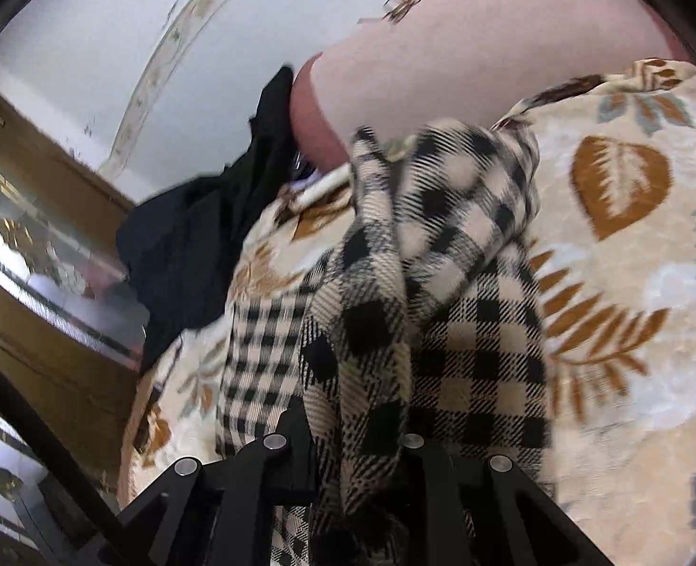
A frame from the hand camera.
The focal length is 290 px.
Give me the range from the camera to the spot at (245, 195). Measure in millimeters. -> Roughly 481 mm
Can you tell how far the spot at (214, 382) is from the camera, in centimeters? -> Roughly 32.4 cm
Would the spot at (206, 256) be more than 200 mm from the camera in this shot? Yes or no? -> Yes
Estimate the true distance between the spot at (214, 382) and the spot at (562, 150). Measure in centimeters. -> Roughly 46.2 cm
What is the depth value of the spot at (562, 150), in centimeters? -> Roughly 19.2 cm
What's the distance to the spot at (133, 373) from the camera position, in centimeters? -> Roughly 82.1 cm
